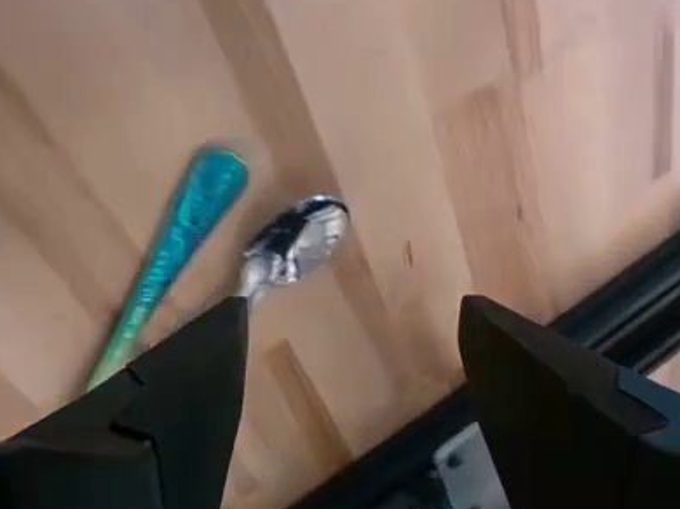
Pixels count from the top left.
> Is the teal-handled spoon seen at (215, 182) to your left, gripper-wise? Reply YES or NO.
YES
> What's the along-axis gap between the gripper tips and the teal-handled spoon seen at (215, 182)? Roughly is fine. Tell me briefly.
3 inches from the fingertips.
